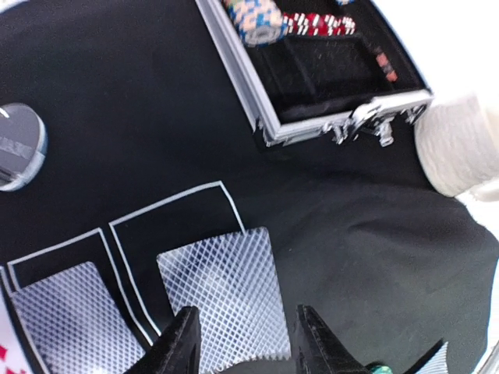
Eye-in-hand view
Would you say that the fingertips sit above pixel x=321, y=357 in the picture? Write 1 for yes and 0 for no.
1.
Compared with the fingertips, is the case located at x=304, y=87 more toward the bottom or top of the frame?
Top.
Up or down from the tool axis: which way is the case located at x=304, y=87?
Up.
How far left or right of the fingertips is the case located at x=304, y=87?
Right 4.1 centimetres.
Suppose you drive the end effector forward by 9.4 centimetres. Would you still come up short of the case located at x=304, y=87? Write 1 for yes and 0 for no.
1
